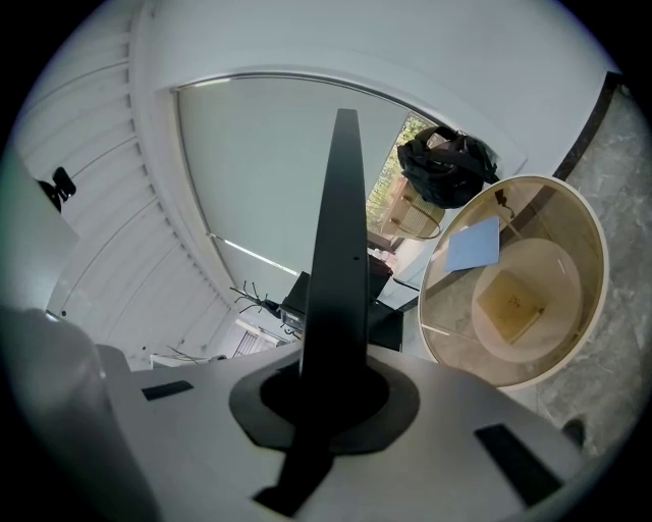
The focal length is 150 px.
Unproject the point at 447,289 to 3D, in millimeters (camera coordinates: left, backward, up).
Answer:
(-423, -465, -94)

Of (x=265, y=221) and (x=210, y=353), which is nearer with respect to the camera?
(x=265, y=221)

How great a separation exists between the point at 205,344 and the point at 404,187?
493.6 cm

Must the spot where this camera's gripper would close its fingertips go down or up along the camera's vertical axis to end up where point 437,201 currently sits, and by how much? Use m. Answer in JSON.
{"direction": "up", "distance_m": 0.315}

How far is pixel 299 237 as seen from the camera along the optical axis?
4.759 feet

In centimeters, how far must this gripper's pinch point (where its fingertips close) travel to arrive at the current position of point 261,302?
174.8

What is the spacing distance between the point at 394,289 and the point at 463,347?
90.0 centimetres

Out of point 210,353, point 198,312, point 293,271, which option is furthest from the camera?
point 210,353

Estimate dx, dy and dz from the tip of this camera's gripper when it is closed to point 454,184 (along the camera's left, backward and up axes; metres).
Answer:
(-0.501, -0.358, 0.362)

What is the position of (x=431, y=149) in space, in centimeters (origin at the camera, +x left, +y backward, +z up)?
(-40.4, -45.7, 44.7)

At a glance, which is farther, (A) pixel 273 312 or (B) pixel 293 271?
(B) pixel 293 271

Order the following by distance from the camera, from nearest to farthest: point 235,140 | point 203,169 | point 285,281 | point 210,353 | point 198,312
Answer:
1. point 235,140
2. point 203,169
3. point 285,281
4. point 198,312
5. point 210,353

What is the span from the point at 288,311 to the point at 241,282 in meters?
2.42

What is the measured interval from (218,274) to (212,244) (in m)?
0.89

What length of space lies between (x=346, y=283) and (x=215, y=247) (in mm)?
2884

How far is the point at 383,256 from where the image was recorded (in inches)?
44.29

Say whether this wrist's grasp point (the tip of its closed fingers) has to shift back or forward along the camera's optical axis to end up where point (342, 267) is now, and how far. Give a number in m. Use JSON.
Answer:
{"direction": "back", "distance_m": 0.023}

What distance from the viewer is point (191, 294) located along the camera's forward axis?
236.6cm

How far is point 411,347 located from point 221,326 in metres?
4.74

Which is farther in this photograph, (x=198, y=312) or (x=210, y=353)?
(x=210, y=353)

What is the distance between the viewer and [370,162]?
31.06 inches

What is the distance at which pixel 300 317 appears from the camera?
1179 mm

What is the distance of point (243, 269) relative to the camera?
8.128 feet

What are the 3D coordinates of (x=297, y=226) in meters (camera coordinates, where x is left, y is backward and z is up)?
(0.280, -1.352, 0.323)

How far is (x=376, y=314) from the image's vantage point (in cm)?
136.8

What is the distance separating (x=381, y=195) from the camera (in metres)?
1.12

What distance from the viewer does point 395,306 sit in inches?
54.66
